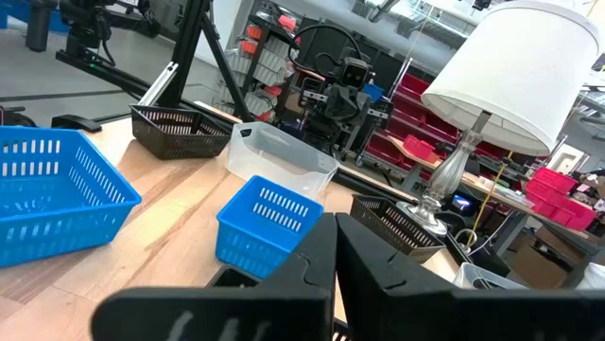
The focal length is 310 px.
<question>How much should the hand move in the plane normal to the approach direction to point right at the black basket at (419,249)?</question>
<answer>right 16.7cm, down 22.3cm</answer>
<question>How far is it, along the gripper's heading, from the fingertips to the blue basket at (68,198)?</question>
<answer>20.0cm</answer>
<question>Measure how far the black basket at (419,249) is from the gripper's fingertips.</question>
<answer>41.3cm</answer>
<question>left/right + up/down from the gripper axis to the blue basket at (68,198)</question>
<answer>left 26.5cm, down 8.6cm</answer>
